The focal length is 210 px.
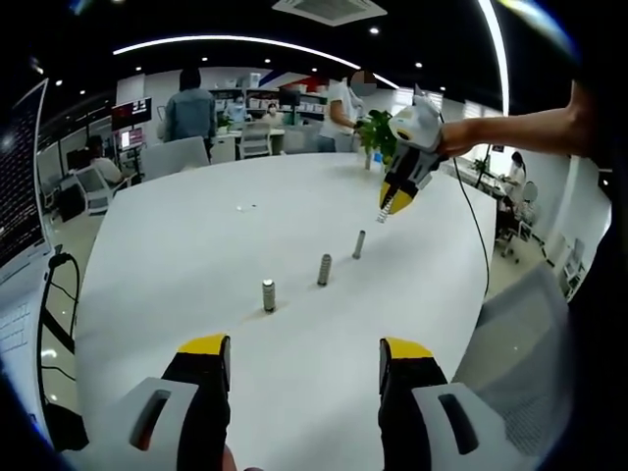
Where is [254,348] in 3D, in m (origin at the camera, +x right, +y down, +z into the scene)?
(-0.068, 0.129, 0.229)

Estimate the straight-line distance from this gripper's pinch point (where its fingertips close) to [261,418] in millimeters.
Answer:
141

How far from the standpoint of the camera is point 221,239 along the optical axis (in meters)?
0.41

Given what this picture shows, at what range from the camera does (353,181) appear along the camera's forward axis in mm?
850

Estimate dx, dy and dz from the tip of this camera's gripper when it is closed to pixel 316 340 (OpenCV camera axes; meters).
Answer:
(0.006, 0.066, 0.133)

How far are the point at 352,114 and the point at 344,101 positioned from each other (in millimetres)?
125

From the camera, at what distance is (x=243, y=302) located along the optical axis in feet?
0.95

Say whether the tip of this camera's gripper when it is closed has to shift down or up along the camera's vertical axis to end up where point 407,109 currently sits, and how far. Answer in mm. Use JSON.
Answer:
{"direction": "up", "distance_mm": 260}

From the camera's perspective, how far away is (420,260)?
412 mm

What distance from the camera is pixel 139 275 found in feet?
0.97

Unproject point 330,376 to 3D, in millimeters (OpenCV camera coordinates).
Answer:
(25, 154, 208)

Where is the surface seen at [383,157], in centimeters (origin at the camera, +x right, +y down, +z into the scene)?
(31.1, -36.7, 77.5)

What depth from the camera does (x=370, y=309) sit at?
29.7cm

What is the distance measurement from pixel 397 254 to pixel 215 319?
375mm

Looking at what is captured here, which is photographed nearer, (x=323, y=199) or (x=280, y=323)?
(x=280, y=323)

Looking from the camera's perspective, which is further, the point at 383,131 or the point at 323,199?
the point at 383,131

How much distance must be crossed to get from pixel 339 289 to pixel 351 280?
3.6 cm

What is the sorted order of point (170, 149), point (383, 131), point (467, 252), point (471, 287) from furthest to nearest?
point (170, 149) → point (383, 131) → point (467, 252) → point (471, 287)

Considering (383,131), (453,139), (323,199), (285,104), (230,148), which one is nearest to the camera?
(453,139)

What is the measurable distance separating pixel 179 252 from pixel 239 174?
0.56 metres

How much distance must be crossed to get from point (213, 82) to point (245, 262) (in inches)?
234.78

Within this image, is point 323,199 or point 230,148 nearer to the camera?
point 323,199

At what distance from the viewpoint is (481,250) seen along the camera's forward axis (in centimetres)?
47.9

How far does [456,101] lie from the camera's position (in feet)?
11.49

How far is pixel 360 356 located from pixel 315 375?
0.06 meters

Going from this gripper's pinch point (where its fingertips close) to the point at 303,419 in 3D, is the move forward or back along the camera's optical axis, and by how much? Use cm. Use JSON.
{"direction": "forward", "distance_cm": 4.6}

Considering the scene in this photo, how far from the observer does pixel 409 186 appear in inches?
11.72
